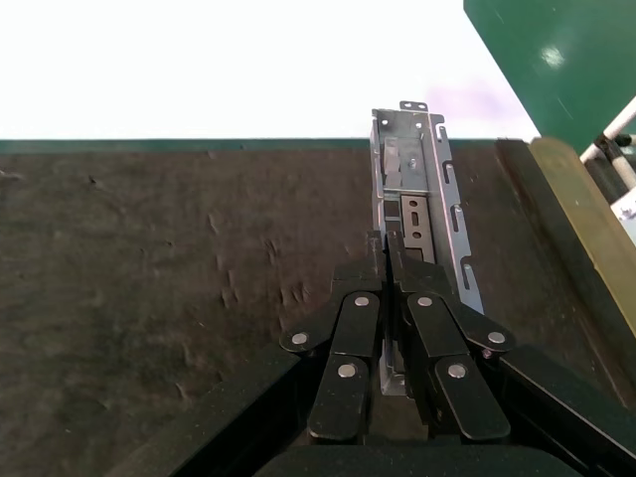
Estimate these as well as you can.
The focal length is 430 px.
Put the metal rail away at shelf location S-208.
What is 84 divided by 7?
12
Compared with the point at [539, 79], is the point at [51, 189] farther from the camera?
No.
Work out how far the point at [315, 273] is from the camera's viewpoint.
Around 23.0 centimetres.
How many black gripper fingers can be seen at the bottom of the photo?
There are two black gripper fingers.
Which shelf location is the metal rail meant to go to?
The metal rail should go to shelf location S-208.
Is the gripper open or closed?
Closed, or very nearly so
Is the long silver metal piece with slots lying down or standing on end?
Lying down
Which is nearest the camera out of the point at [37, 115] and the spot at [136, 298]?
The spot at [136, 298].
